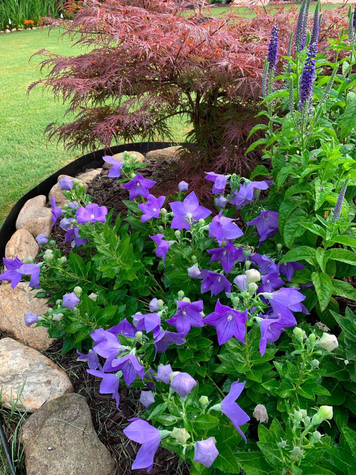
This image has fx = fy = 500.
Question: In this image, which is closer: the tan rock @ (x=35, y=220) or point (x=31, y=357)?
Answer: point (x=31, y=357)

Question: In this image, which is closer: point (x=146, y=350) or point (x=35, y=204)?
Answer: point (x=146, y=350)

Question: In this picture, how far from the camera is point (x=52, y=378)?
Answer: 4.8 feet

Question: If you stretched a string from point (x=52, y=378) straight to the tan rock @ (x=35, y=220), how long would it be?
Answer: 2.8 feet

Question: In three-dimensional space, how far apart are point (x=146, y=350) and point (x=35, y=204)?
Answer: 4.4 feet

